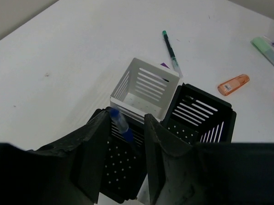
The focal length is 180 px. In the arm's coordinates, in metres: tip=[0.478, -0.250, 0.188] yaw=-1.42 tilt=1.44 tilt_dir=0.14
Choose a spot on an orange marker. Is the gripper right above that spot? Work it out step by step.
Orange marker: at (234, 84)
Where the gripper would land: (119, 161)
Error right in the picture ~ 0.236 m
Error up in the picture ~ 0.161 m
Picture right, in the arm's axes = (cos(yaw), sin(yaw)) = (cos(-1.42), sin(-1.42)) = (0.150, -0.989)
Picture up, in the arm's axes = (-sin(yaw), cos(yaw)) = (0.989, 0.150)
Move = error right * picture right + error up * picture up = 0.236 * (0.150, -0.989) + 0.161 * (0.989, 0.150) = (0.195, -0.209) m
Goal = tip + move = (0.478, -0.250) + (0.195, -0.209) = (0.673, -0.459) m
Length of the move = sqrt(0.195**2 + (-0.209)**2) = 0.286 m
Lined up (within 0.02 m)? 0.286 >= 0.02, so no
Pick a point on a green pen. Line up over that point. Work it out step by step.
Green pen: at (171, 52)
Where the gripper would land: (119, 161)
Error right in the picture ~ 0.106 m
Error up in the picture ~ 0.243 m
Picture right, in the arm's axes = (cos(yaw), sin(yaw)) = (cos(-1.42), sin(-1.42)) = (0.150, -0.989)
Picture up, in the arm's axes = (-sin(yaw), cos(yaw)) = (0.989, 0.150)
Move = error right * picture right + error up * picture up = 0.106 * (0.150, -0.989) + 0.243 * (0.989, 0.150) = (0.256, -0.068) m
Goal = tip + move = (0.478, -0.250) + (0.256, -0.068) = (0.734, -0.318) m
Length of the move = sqrt(0.256**2 + (-0.068)**2) = 0.265 m
Lined up to begin with (within 0.02 m)? 0.265 >= 0.02, so no
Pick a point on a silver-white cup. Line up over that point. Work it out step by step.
Silver-white cup: at (144, 89)
Where the gripper would land: (119, 161)
Error right in the picture ~ 0.037 m
Error up in the picture ~ 0.116 m
Picture right, in the arm's axes = (cos(yaw), sin(yaw)) = (cos(-1.42), sin(-1.42)) = (0.150, -0.989)
Picture up, in the arm's axes = (-sin(yaw), cos(yaw)) = (0.989, 0.150)
Move = error right * picture right + error up * picture up = 0.037 * (0.150, -0.989) + 0.116 * (0.989, 0.150) = (0.120, -0.019) m
Goal = tip + move = (0.478, -0.250) + (0.120, -0.019) = (0.598, -0.269) m
Length of the move = sqrt(0.120**2 + (-0.019)**2) = 0.121 m
Lined up to begin with (within 0.02 m)? 0.121 >= 0.02, so no
